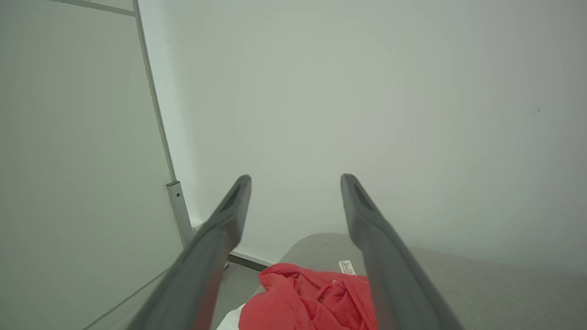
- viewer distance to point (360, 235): 0.086 metres
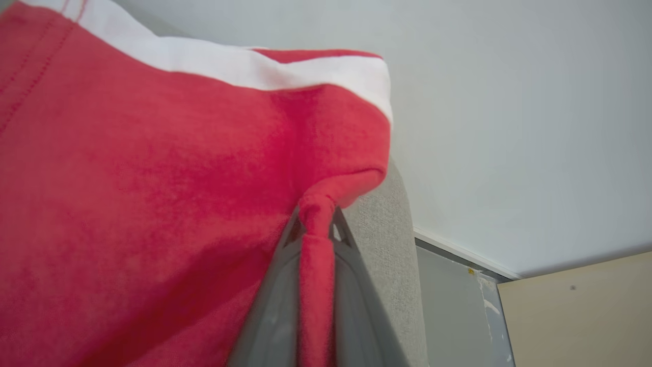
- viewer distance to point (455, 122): 0.376 metres
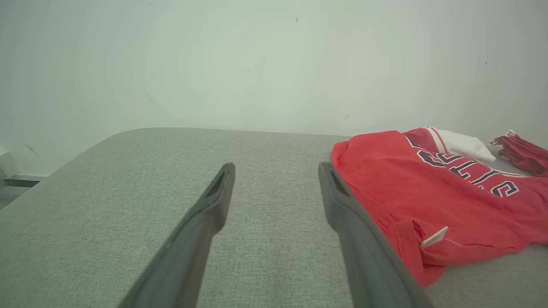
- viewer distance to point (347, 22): 0.530 metres
